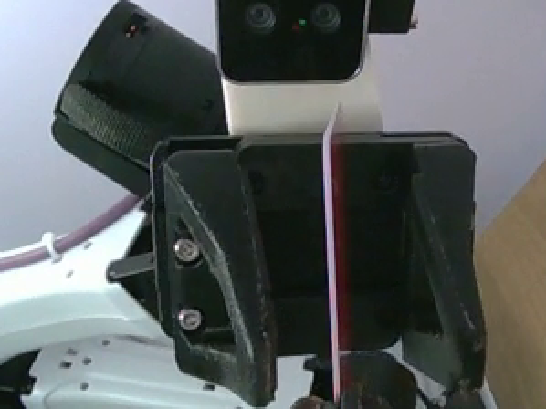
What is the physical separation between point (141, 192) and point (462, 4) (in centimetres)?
44.6

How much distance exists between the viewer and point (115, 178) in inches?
12.70

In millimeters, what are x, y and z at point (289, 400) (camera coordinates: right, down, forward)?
(11, 125, 460)

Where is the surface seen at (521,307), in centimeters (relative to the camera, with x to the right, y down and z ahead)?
(20.5, 8.5, 57.7)

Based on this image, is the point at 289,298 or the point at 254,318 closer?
the point at 254,318

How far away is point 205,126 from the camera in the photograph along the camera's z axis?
0.29 metres

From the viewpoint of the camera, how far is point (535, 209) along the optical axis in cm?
63.6

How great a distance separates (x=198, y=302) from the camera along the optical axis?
20.7 centimetres

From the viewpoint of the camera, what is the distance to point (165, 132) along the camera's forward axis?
28.9 centimetres

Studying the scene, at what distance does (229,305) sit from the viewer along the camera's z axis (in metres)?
0.16

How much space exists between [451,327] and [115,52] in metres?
0.18

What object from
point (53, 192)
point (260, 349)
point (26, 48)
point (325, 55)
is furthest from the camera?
point (53, 192)

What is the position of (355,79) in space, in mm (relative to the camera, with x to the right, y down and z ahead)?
(25, -38, 215)

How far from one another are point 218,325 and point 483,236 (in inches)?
21.22

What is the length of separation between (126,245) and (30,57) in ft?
1.21

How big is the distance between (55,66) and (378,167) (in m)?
0.54

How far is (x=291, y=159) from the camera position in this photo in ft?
0.68

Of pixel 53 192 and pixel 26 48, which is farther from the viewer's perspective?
pixel 53 192

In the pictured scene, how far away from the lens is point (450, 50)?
0.68 metres

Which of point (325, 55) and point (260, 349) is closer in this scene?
point (260, 349)

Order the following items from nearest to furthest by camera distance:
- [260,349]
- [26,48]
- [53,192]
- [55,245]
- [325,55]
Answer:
[260,349] < [325,55] < [55,245] < [26,48] < [53,192]

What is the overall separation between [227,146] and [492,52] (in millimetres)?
534

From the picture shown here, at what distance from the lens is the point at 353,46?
20.6 cm
